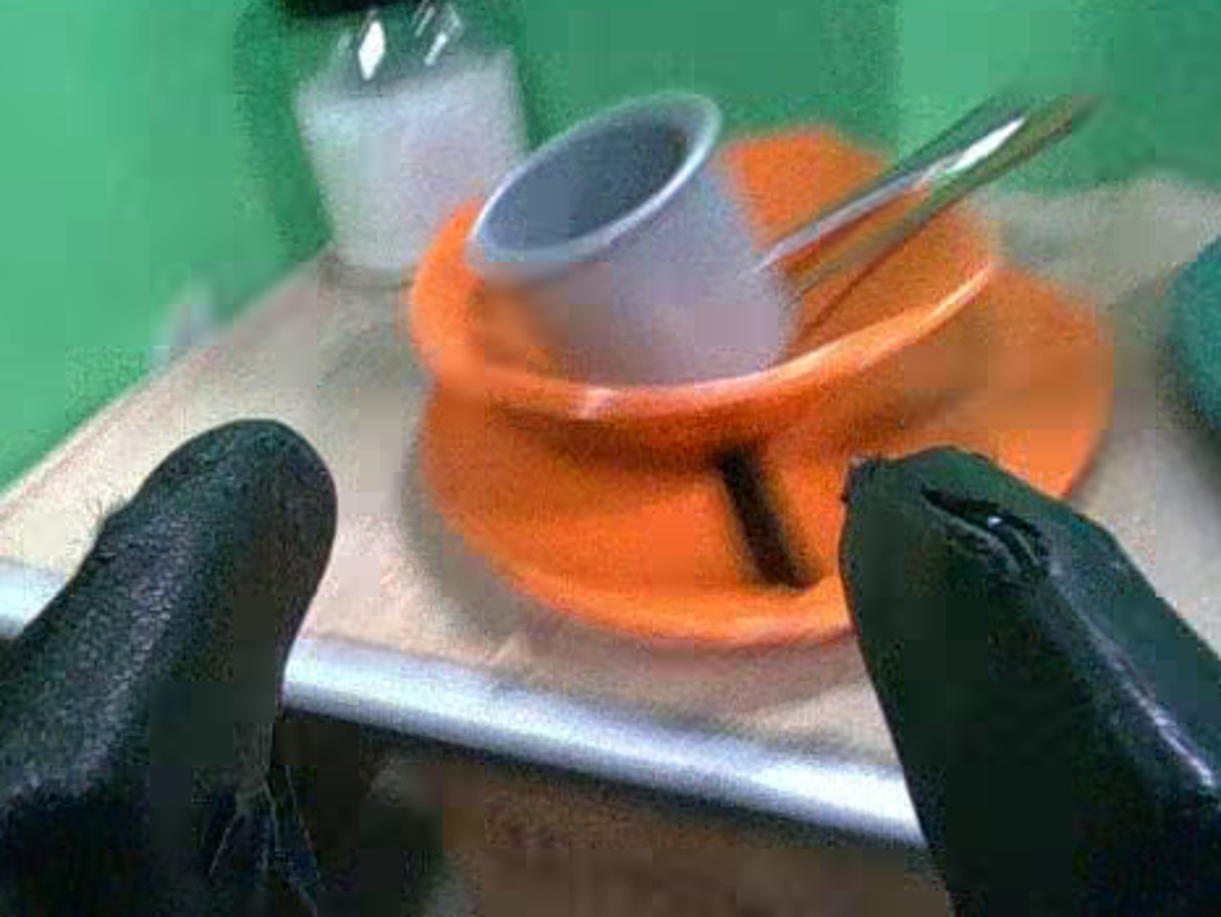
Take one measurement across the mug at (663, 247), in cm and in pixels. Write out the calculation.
Physical size ≈ 7.2 cm
Endpoints: (520, 303), (745, 216)
Size in pixels = √((745 − 520)² + (303 − 216)²) = 241 px
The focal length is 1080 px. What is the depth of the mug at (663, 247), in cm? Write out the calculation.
Distance from the camera = focal length × physical size ÷ size in pixels = 1080 × 7.2 ÷ 241 = 32.3 cm
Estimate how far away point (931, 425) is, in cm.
33.0
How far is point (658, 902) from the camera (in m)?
0.546
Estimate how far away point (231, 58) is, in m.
0.492
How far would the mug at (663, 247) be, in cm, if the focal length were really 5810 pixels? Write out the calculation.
Distance from the camera = focal length × physical size ÷ size in pixels = 5810 × 7.2 ÷ 241 = 173.6 cm
